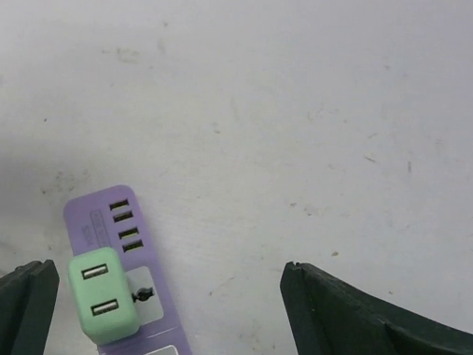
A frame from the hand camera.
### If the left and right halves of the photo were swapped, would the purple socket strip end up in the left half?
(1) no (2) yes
1

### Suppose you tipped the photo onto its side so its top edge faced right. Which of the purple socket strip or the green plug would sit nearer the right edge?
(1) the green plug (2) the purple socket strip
2

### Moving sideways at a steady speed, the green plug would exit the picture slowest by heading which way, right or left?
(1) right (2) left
1

